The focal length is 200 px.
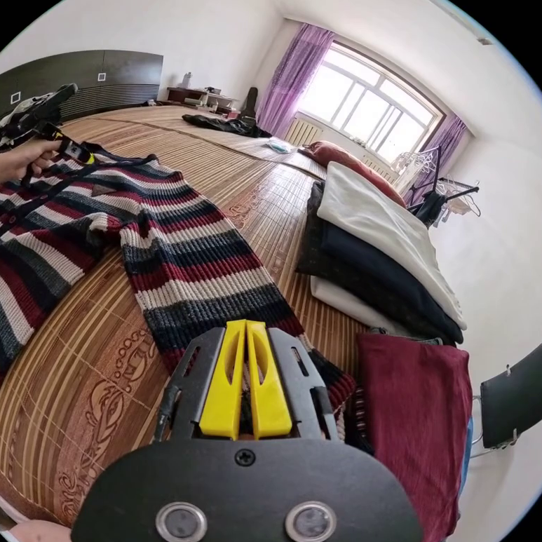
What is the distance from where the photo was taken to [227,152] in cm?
70.1

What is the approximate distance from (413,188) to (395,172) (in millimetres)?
553

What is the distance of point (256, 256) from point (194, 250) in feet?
0.304

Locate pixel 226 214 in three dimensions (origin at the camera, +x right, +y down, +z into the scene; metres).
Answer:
(-0.086, -0.115, 0.382)

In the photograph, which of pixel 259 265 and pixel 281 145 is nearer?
pixel 259 265

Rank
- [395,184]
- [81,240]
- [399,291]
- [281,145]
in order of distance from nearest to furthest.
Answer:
1. [81,240]
2. [399,291]
3. [281,145]
4. [395,184]

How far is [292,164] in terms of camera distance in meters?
0.785

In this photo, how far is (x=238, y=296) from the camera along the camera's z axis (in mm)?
246

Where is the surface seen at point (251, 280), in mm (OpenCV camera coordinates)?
(-27, 12, 273)

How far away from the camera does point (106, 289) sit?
7.66 inches

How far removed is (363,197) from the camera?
0.408m

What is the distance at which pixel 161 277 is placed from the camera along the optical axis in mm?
219

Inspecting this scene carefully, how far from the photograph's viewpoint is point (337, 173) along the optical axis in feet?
1.502

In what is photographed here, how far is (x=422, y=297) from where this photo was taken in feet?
1.011

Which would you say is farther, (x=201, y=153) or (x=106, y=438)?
(x=201, y=153)

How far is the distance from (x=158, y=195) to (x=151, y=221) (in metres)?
0.127

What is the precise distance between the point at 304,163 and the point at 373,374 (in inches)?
38.50

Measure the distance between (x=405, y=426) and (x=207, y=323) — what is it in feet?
0.963

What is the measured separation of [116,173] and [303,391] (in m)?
0.570

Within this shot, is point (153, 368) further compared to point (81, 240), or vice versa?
point (81, 240)

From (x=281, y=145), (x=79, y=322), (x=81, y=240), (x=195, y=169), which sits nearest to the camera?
(x=79, y=322)

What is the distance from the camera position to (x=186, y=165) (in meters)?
0.509

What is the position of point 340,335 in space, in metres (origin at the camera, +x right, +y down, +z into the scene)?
(0.112, 0.098, 0.292)
